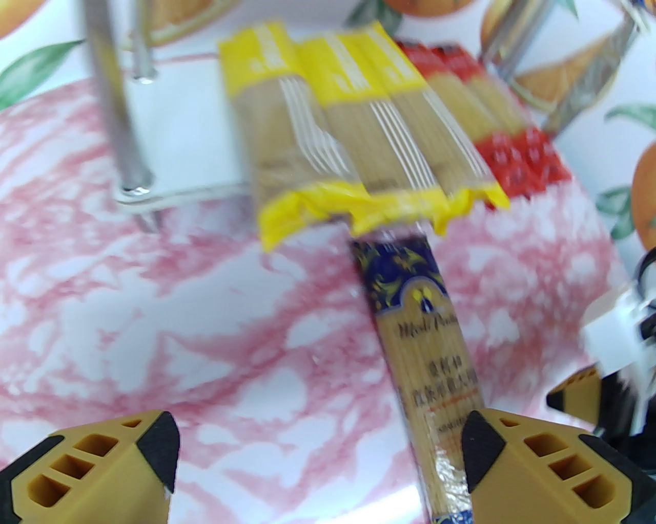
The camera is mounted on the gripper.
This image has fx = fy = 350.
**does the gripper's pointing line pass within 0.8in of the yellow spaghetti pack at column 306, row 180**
No

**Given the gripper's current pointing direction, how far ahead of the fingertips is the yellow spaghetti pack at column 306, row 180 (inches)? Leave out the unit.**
6.3

